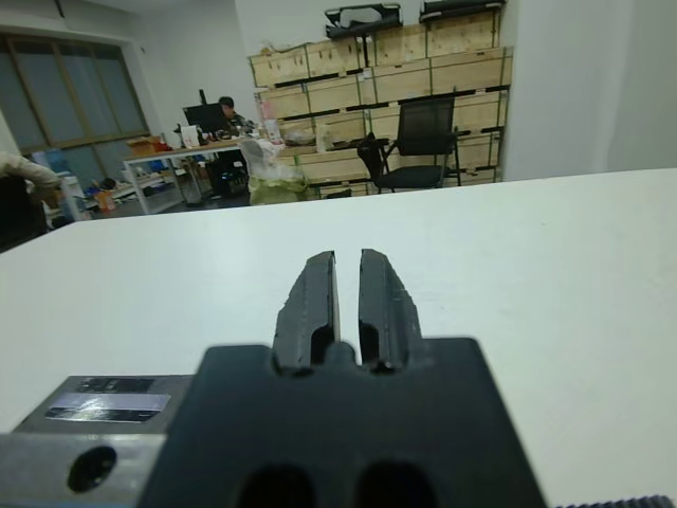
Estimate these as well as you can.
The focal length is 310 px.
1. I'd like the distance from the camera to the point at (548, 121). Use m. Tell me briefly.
Roughly 2.19 m from the viewpoint.
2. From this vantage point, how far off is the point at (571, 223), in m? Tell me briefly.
Around 0.40 m.
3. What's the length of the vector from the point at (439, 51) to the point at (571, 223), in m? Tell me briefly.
~2.59 m
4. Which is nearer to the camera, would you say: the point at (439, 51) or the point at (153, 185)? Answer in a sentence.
The point at (439, 51) sits closer.
